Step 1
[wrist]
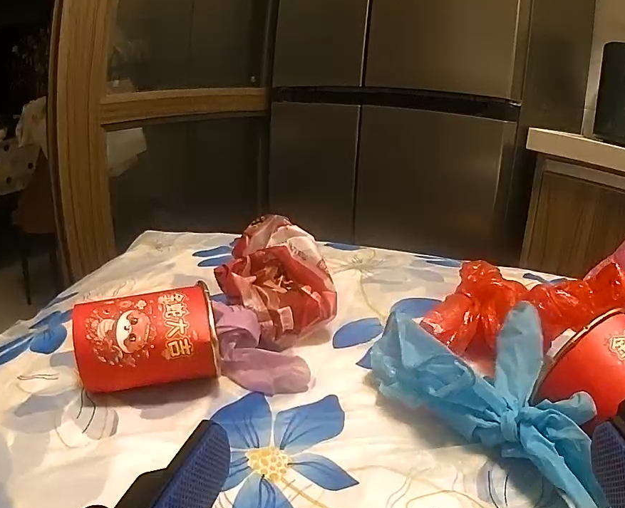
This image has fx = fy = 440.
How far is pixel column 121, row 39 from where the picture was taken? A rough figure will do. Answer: ~95 cm.
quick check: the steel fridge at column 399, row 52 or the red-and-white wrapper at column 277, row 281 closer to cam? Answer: The red-and-white wrapper.
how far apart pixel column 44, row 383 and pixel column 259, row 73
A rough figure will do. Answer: ~120 cm.
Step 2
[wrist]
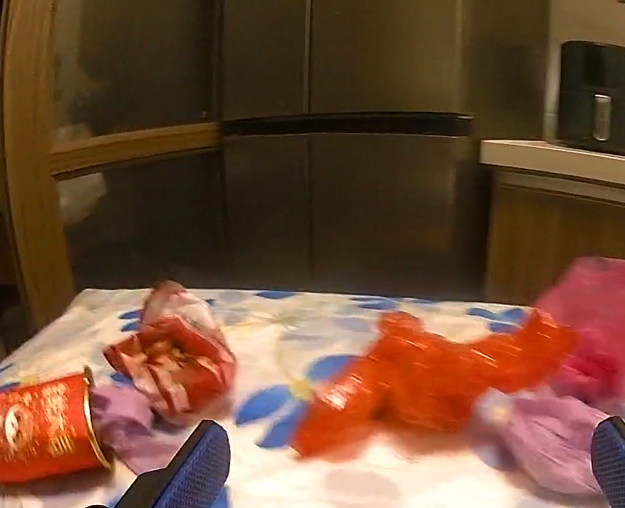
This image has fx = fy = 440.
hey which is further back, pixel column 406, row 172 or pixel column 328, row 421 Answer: Pixel column 406, row 172.
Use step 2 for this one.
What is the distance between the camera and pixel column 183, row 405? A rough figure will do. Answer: ~26 cm.
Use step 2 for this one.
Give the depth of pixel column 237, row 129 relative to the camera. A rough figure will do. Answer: ~117 cm.
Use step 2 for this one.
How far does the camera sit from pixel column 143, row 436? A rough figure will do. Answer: ~23 cm.
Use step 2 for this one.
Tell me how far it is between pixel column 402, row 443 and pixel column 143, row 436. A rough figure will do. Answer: ~15 cm.
